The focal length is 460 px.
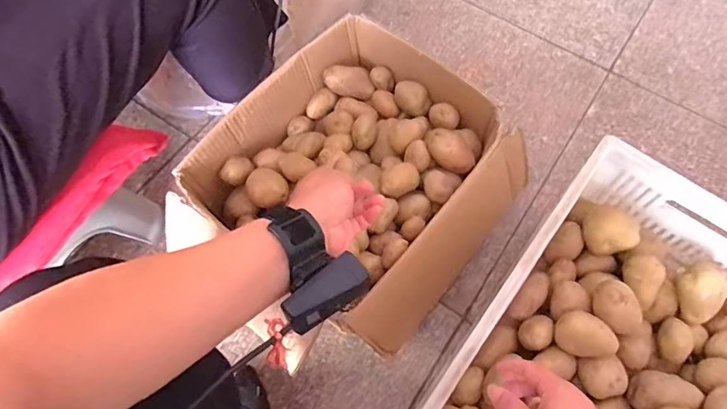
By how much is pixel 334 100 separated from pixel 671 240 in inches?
22.47

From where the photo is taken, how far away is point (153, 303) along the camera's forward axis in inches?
12.78

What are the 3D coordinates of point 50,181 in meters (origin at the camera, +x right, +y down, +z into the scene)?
(-0.329, -0.026, 0.523)

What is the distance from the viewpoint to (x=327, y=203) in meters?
0.40

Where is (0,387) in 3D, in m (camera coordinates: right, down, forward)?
(-0.193, 0.098, 0.271)

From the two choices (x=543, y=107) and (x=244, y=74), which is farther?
(x=543, y=107)

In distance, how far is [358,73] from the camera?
77.8 cm

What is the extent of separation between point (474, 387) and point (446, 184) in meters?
0.27

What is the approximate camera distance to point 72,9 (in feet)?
1.48

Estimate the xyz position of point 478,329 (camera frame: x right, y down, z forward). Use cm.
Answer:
(12.3, 13.1, 48.3)

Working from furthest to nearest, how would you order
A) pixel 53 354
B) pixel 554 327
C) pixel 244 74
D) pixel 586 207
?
pixel 244 74, pixel 586 207, pixel 554 327, pixel 53 354

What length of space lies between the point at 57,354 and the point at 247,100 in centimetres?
47.7

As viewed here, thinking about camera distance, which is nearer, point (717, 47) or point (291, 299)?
point (291, 299)

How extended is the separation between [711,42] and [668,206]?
63.3cm

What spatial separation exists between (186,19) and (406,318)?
459mm

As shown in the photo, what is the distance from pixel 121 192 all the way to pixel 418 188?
1.776 feet

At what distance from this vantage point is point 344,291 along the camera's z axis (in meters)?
0.37

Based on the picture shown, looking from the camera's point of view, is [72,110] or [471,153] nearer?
[72,110]

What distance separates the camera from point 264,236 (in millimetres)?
371

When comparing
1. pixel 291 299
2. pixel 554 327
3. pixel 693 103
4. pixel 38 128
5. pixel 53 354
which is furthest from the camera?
pixel 693 103

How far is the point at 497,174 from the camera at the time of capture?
2.180 feet

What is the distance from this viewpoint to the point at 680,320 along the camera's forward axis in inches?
21.60

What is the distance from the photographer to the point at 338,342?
2.466ft
